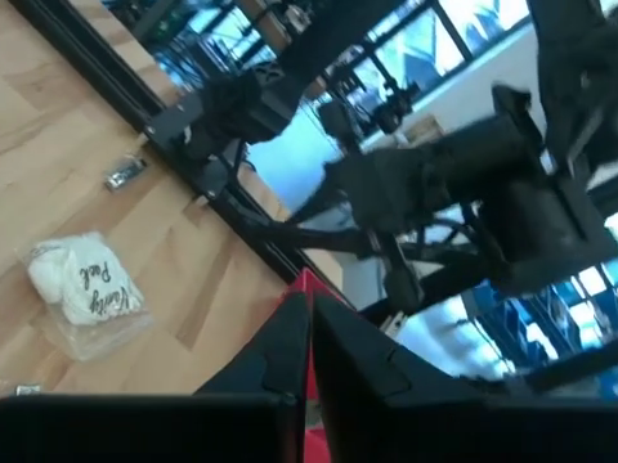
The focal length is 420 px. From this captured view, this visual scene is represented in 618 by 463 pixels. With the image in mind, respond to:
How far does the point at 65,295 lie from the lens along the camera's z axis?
0.297 meters

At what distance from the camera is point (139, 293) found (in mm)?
368

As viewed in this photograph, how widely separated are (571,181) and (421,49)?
3.949 m

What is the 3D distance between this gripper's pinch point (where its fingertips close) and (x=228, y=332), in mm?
369

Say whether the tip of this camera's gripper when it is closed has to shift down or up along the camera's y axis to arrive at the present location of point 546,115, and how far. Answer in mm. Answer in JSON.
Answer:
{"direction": "up", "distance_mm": 99}

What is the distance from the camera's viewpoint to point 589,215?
27.6 centimetres

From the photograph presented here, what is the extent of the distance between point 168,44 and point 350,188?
2398 mm

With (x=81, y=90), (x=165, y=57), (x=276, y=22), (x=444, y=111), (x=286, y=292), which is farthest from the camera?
(x=444, y=111)

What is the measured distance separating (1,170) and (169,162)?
0.208m

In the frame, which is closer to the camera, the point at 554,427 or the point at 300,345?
the point at 554,427

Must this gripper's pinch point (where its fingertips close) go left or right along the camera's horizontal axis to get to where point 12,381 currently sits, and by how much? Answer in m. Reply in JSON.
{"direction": "left", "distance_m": 0.197}

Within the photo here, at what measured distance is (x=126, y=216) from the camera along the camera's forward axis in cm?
42.0

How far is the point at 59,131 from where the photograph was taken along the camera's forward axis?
0.406 metres

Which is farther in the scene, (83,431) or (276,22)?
(276,22)

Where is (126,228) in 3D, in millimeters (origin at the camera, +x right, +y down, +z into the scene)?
(-186, -3, 412)

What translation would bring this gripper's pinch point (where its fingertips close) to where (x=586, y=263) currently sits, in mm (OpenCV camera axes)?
(169, -1, 159)

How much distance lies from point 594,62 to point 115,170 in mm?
429

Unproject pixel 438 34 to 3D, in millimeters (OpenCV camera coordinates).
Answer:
(1126, -1738, 3760)

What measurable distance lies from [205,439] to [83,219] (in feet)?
1.295

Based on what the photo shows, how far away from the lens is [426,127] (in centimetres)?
397.4

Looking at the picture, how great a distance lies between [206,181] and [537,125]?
374 mm

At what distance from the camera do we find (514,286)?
11.30 inches

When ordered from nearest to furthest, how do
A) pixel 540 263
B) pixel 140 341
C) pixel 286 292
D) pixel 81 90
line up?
pixel 540 263 < pixel 140 341 < pixel 81 90 < pixel 286 292

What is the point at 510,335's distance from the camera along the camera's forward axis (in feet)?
14.809

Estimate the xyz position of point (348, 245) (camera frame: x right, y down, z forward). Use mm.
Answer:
(51, 18, 573)

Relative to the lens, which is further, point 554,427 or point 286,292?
point 286,292

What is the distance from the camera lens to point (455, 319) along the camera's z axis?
4.297 metres
